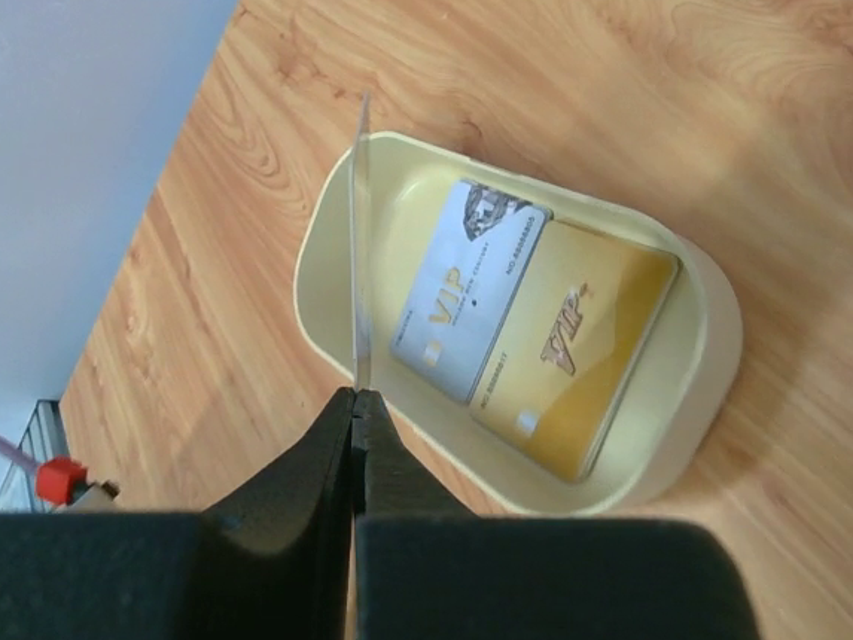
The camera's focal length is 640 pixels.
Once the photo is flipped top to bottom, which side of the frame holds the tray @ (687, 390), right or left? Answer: right
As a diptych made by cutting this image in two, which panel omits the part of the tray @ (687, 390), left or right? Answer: left
